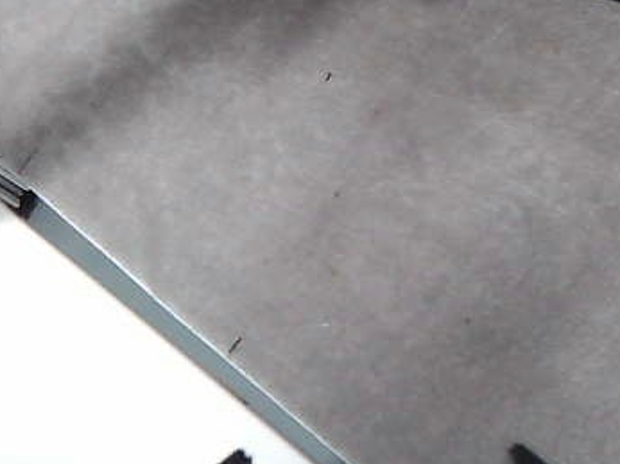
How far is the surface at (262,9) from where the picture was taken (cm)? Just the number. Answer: 49.8
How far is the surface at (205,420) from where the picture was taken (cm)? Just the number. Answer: 38.4
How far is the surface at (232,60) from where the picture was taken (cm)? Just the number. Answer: 49.1
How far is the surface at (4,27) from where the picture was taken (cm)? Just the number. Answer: 61.7
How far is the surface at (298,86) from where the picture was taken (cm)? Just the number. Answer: 45.6
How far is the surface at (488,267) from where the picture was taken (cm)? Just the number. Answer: 35.2
